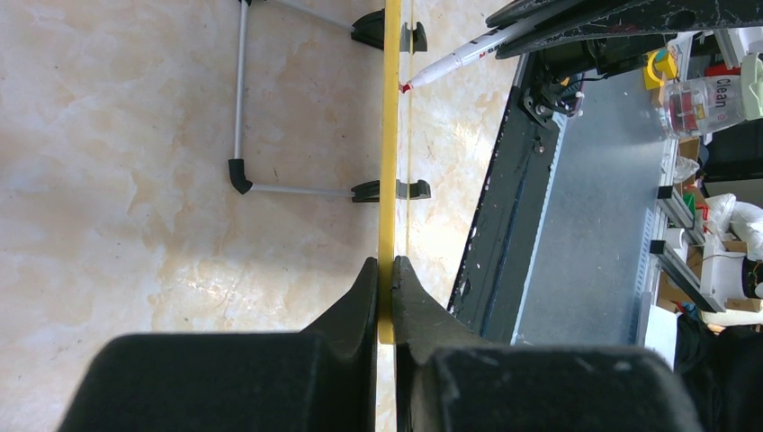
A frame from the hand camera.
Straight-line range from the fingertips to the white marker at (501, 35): 0.131 metres.
